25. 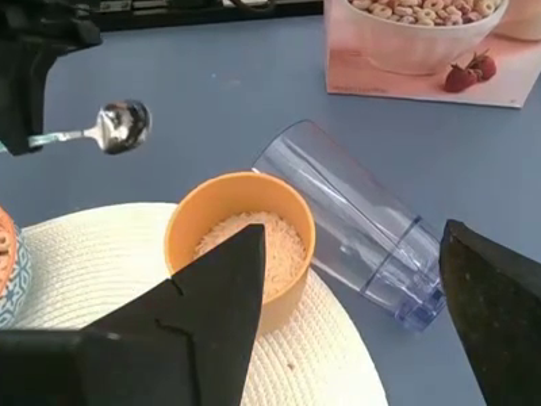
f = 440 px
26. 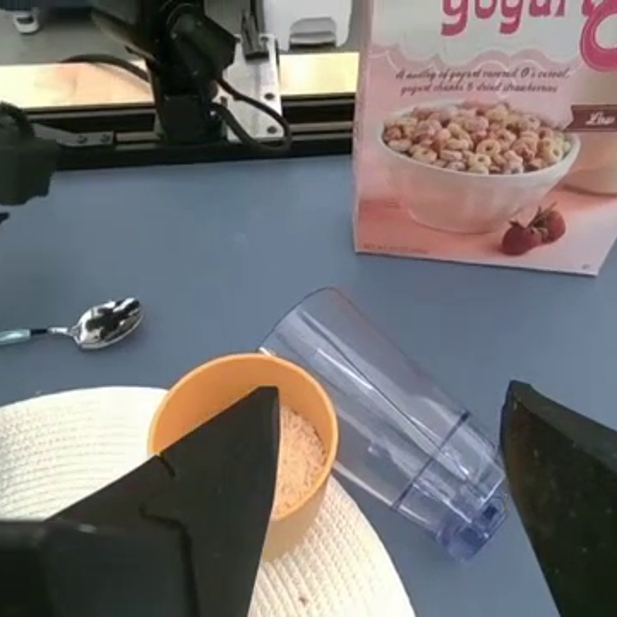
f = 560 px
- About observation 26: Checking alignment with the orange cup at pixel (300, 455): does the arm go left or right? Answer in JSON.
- {"result": "left"}
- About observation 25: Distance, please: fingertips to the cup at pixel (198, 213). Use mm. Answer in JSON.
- {"result_mm": 158}
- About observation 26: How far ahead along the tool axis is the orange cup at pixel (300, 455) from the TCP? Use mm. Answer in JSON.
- {"result_mm": 124}
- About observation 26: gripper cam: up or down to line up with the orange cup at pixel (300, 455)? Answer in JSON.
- {"result": "down"}
